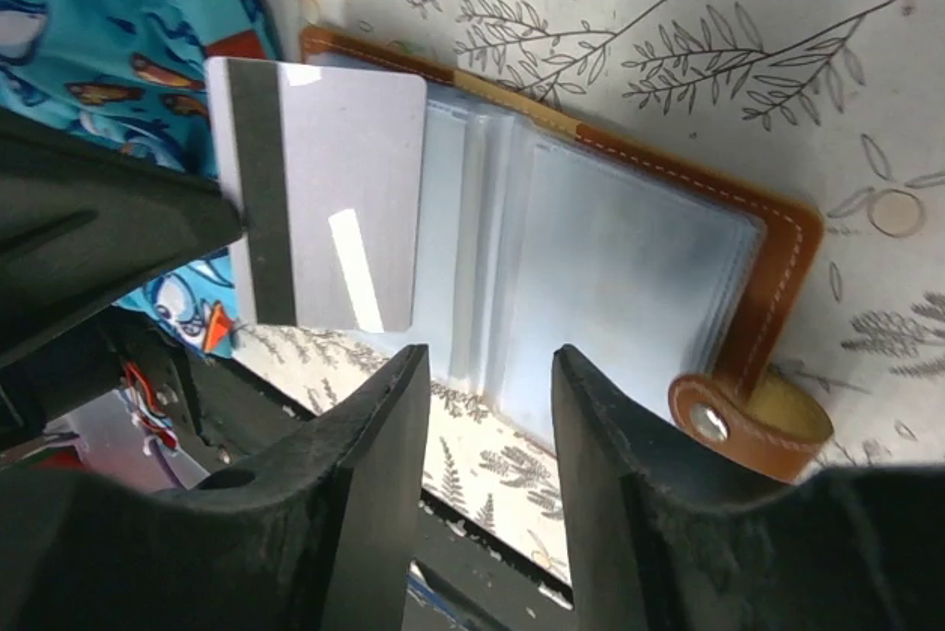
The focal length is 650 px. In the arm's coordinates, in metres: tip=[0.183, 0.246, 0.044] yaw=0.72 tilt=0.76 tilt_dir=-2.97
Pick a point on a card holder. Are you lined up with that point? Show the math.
Card holder: at (646, 270)
Spot straight below the gripper: (563, 302)
Gap right in the image ≈ 0.021 m
Gap up in the image ≈ 0.016 m
Image right, in the arm's axes = (cos(yaw), sin(yaw)) = (cos(0.72), sin(0.72)) = (0.752, 0.659)
Image up, in the arm's axes = (-sin(yaw), cos(yaw)) = (-0.659, 0.752)
Move = gap right · image right + gap up · image up = 0.021 · (0.752, 0.659) + 0.016 · (-0.659, 0.752) = (0.005, 0.026) m
New position = tip + move = (0.183, 0.246) + (0.005, 0.026) = (0.188, 0.272) m
Distance to move = √(0.005² + 0.026²) = 0.026 m
Lined up (within 0.02 m)? 0.026 ≥ 0.02, so no
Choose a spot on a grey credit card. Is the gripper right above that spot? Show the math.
Grey credit card: at (337, 210)
Spot straight below the gripper: (563, 302)
Gap right in the image ≈ -0.064 m
Gap up in the image ≈ 0.016 m
Image right, in the arm's axes = (cos(yaw), sin(yaw)) = (cos(0.72), sin(0.72)) = (0.752, 0.659)
Image up, in the arm's axes = (-sin(yaw), cos(yaw)) = (-0.659, 0.752)
Move = gap right · image right + gap up · image up = -0.064 · (0.752, 0.659) + 0.016 · (-0.659, 0.752) = (-0.059, -0.030) m
New position = tip + move = (0.183, 0.246) + (-0.059, -0.030) = (0.124, 0.216) m
Distance to move = √((-0.059)² + (-0.030)²) = 0.066 m
Lined up (within 0.02 m)? 0.066 ≥ 0.02, so no
